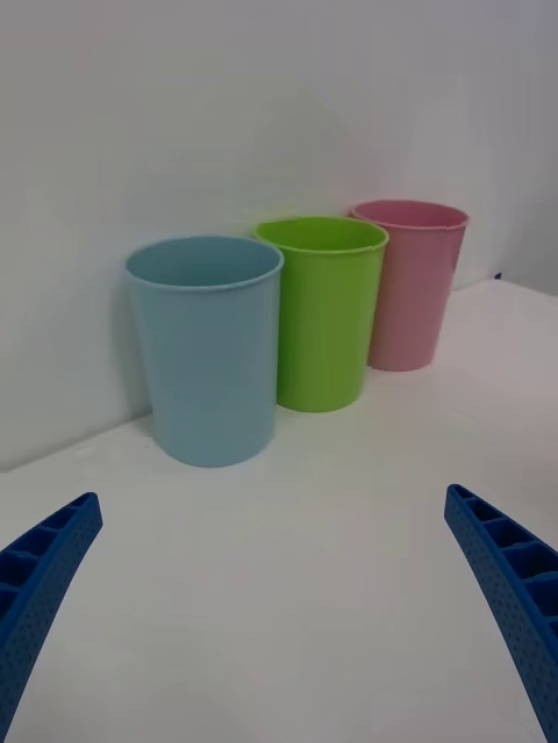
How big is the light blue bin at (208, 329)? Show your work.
True size ≈ 26.5 cm
Opposite edges: (193, 463), (206, 237)
Apparent size = sqrt((206 - 193)^2 + (463 - 237)^2) = 226 px
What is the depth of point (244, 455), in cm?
53.6
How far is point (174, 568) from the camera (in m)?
0.419
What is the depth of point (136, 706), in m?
0.324
